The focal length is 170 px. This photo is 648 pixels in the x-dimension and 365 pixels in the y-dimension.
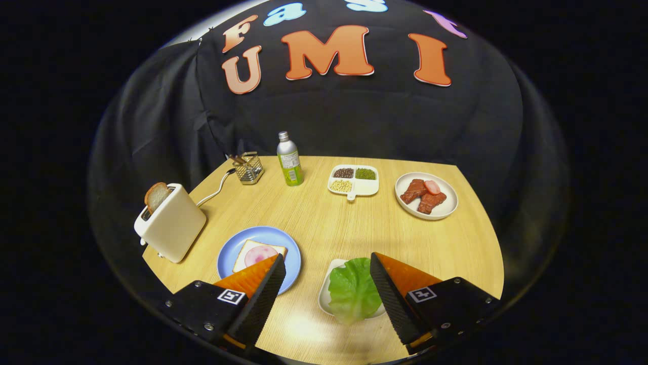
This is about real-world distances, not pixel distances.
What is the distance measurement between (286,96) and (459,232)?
886 mm

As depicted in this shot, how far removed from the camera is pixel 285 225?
423 millimetres

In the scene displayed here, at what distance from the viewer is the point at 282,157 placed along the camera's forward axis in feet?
1.602

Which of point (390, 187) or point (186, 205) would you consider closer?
point (186, 205)

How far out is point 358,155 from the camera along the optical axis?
755 mm

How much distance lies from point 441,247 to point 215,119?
4.467 feet

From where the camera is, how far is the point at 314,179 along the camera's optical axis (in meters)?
0.596

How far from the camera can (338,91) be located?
55.8cm

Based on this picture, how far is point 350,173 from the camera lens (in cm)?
57.6

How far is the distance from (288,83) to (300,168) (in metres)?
0.461

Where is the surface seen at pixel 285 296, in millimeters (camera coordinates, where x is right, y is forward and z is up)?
(-85, 261, -250)

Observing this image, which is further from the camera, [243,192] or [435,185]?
[243,192]

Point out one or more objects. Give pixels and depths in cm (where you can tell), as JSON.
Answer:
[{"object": "small white tray", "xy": [324, 294], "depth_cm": 25.7}, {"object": "pale wooden table", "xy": [324, 212], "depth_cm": 45.6}, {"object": "crinkled green lettuce leaf", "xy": [353, 289]}, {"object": "cream plastic toaster", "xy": [170, 223]}, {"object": "round blue plate", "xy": [291, 248], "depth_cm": 34.5}]

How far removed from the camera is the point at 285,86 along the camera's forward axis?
23.38 inches

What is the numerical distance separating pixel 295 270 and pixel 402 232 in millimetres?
269

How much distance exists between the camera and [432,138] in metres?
0.571

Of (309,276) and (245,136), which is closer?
(309,276)

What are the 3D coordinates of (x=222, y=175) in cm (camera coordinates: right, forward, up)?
(-50.9, 68.7, 7.2)
